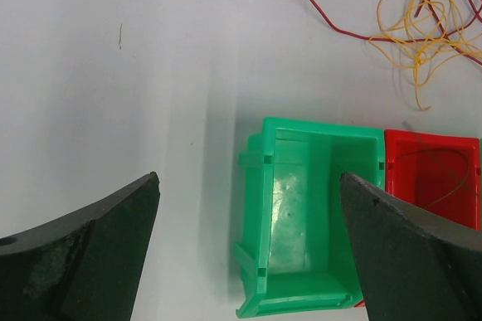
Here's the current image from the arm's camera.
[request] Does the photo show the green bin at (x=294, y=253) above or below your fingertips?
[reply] Below.
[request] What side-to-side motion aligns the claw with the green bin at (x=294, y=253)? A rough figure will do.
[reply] 5 centimeters right.
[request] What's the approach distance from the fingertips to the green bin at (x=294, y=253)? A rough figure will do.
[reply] 4 centimeters.
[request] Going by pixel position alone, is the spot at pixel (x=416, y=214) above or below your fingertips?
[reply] Below.
